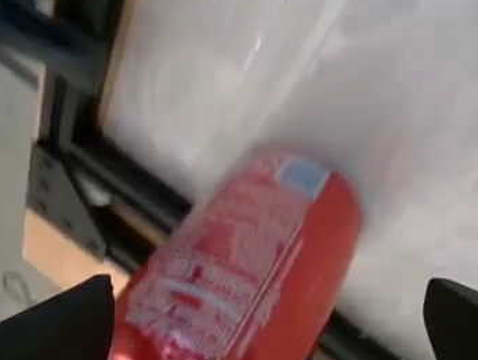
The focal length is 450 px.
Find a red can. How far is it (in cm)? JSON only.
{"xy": [224, 305], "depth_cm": 13.1}
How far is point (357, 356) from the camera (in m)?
0.227
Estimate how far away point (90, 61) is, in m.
0.178
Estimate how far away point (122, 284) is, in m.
0.286
